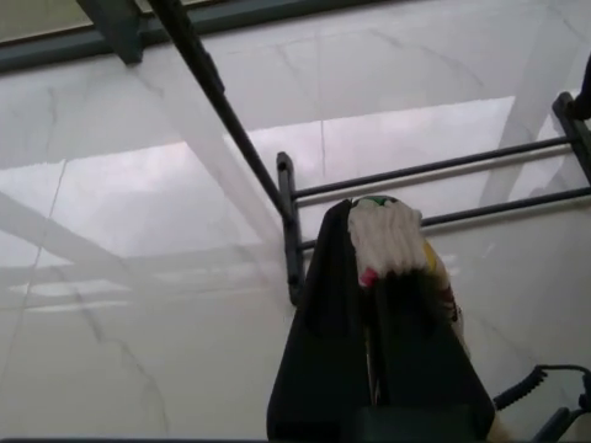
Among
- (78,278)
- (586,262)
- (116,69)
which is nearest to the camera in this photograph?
(586,262)

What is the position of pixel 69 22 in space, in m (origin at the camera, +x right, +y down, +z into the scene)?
(-0.720, -0.637, 1.317)

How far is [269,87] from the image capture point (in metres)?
1.151

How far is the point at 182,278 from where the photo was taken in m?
0.950

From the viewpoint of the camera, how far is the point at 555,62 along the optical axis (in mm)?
985

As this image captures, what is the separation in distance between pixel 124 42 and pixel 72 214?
0.548 m

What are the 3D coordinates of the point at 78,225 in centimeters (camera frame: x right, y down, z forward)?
(-56.7, 1.1, 108.2)

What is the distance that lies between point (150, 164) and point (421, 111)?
2.419 ft

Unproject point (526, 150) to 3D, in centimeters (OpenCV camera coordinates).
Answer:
(53.1, -16.3, 88.5)

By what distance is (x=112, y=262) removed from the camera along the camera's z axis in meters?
1.011

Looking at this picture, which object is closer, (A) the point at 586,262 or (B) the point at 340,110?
(A) the point at 586,262

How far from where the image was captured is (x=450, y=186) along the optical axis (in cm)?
90.7

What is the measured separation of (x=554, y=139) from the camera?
0.874 meters

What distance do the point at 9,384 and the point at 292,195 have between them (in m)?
0.768

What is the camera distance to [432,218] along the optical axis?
0.867m

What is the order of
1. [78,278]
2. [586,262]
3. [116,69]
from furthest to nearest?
1. [116,69]
2. [78,278]
3. [586,262]

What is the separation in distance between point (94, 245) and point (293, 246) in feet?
1.737

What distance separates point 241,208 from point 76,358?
500 mm

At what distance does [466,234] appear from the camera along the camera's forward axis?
850 mm

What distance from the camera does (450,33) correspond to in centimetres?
109.6

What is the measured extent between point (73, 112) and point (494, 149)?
121.3 centimetres

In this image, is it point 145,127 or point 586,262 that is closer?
point 586,262

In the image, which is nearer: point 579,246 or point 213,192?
point 579,246
